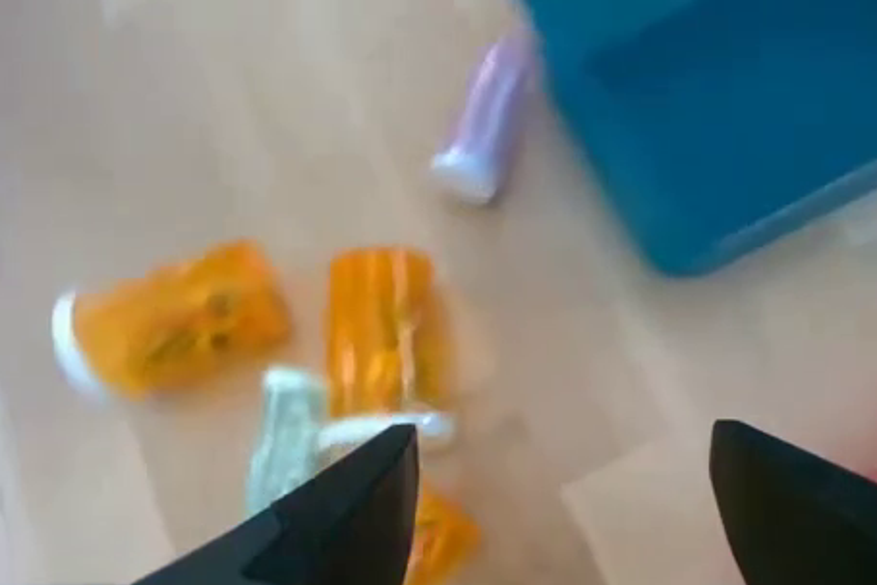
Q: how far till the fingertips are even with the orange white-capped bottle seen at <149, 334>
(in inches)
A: 4.4in in the pointing direction.
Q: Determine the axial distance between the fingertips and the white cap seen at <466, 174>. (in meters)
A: 0.161m from the fingertips.
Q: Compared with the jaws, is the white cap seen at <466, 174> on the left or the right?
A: Left, as far as I can tell.
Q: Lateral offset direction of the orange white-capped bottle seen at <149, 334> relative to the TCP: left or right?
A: That's left.
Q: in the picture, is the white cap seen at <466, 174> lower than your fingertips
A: No.
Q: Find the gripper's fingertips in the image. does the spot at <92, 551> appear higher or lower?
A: The spot at <92, 551> is lower in the image.
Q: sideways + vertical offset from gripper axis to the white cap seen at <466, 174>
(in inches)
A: Move the gripper 1.2in to the left and 1.3in up.
